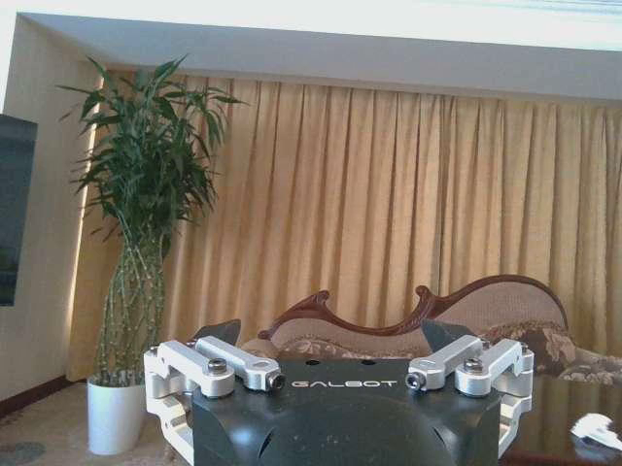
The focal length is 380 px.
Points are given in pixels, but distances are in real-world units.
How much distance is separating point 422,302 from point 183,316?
5.369 feet

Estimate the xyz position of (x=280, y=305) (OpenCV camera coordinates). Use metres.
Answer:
(-0.225, 0.482, 2.722)

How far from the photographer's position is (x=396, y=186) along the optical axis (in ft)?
8.97

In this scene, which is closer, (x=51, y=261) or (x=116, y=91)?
(x=116, y=91)

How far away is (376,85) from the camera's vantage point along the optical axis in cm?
272.4

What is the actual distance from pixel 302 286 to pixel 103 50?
203.0 centimetres

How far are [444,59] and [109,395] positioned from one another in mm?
2573

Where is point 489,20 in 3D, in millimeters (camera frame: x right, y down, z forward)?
(922, -1129, 1974)

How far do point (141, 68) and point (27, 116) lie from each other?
0.81 meters

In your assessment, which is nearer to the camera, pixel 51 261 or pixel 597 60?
pixel 597 60

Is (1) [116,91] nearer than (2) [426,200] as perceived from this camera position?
Yes

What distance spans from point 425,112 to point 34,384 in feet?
10.57

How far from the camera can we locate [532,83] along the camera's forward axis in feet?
7.85

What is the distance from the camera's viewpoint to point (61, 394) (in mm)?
2568

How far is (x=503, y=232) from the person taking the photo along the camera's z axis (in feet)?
8.93

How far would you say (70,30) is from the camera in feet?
7.32

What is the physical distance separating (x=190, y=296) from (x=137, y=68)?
166.0cm

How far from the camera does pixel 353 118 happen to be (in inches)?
110.05

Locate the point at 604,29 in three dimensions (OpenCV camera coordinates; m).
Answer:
(1.501, -1.067, 1.951)

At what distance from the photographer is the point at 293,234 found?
275.2 cm

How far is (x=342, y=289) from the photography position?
2.70 m
